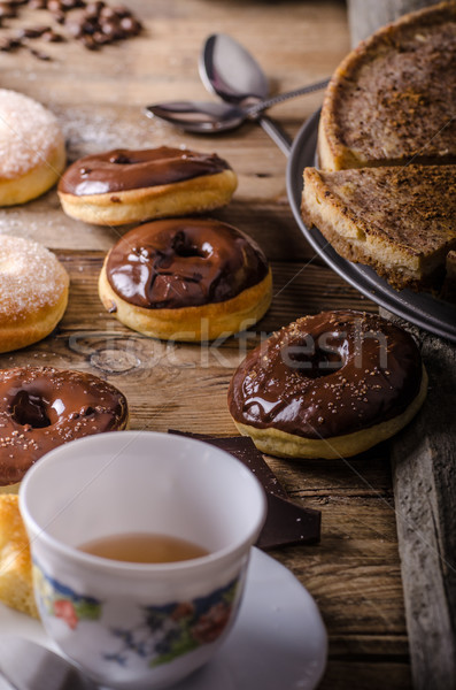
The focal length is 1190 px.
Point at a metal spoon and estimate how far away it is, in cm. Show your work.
Pixel: (219, 112)
Edge pixels: (146, 114), (325, 84)
Size in the image = √((325 - 146)² + (114 - 84)²) = 181 px
Real size ≈ 12.0 cm
Distance = focal length · real size / size in the image = 1190 · 12.0 / 181 = 78.9 cm
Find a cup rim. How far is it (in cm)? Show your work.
Pixel: (126, 564)
Edge pixels: (21, 506), (264, 520)
Size in the image = √((264 - 21)² + (520 - 506)²) = 243 px
Real size ≈ 8.0 cm
Distance = focal length · real size / size in the image = 1190 · 8.0 / 243 = 39.2 cm
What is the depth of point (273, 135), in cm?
78.7
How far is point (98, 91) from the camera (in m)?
0.826
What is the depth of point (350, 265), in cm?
59.3
